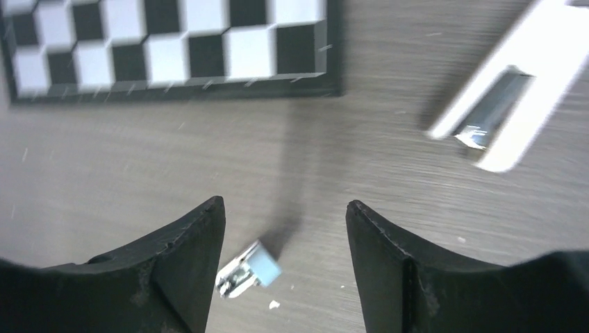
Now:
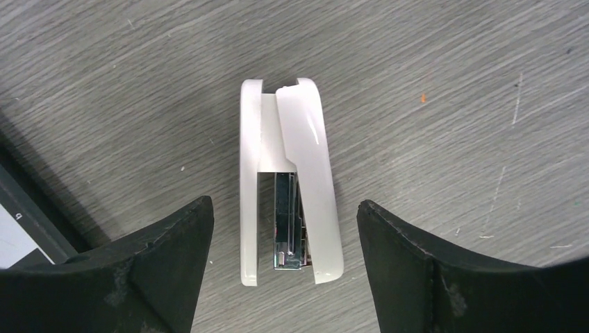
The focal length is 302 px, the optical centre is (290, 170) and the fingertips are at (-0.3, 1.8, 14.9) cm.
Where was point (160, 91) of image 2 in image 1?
out of view
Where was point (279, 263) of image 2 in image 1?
[467, 134]
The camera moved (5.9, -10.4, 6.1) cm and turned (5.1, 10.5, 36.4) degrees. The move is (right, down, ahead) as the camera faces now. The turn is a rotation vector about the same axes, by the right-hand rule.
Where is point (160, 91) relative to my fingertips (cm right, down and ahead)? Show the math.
Match in image 1: out of view, so can't triangulate
Estimated depth ≈ 15.9 cm
Right of the camera ≈ -7.0 cm
Down from the camera ≈ -4.2 cm
From the fingertips = (right, down, depth) - fingertips = (-7.0, -4.2, 15.9) - (-0.3, 1.8, 14.9) = (-6.7, -6.0, 1.0) cm
Would closing now pinch that exact spot? no
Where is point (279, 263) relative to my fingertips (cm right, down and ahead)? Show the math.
Match in image 1: (467, 134)
Lens distortion: small
Without the rotation = (467, 134) rotated by (-5.1, -10.5, -36.4) degrees = (358, 88)
Disparity in y = 88 - 263 = -175 px
Pixels from centre = 88 - 170 = -82 px
Depth = (focal length · move down - pixels from centre · move ahead) / disparity = (302 · (-10.4) - (-82) · 6.1) / (-175) = (-3140.8 - (-500.2)) / (-175) = -2640.6 / (-175) = 15.1 cm
Right of the camera = (x - centre x) · depth / focal length = (279 - 290) · 15.1 / 302 = -0.5 cm
Down from the camera = (y - centre y) · depth / focal length = (263 - 170) · 15.1 / 302 = 4.6 cm
From the fingertips = (right, down, depth) - fingertips = (-0.5, 4.6, 15.1) - (-0.3, 1.8, 14.9) = (-0.2, 2.8, 0.2) cm
Would closing now pinch that exact spot? no
